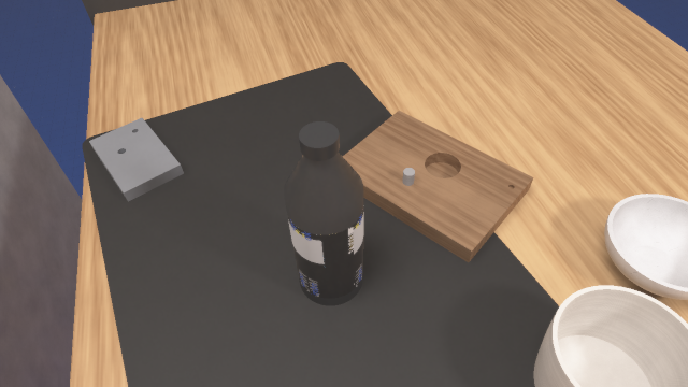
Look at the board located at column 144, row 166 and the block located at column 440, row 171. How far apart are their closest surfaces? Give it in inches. 7.4 in.
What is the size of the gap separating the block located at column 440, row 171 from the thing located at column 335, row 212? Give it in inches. 2.9 in.
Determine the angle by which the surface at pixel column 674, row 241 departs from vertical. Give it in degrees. 53°.
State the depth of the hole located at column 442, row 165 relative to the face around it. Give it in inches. 0.7 in.
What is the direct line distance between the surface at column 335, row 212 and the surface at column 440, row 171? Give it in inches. 10.0 in.
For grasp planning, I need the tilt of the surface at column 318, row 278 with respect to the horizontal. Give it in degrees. 90°.
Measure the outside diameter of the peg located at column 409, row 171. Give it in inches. 0.5 in.
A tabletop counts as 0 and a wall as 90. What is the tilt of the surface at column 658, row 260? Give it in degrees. 0°.
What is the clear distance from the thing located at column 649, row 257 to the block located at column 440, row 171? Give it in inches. 3.5 in.
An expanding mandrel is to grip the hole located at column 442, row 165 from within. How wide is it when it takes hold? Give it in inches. 1.7 in.
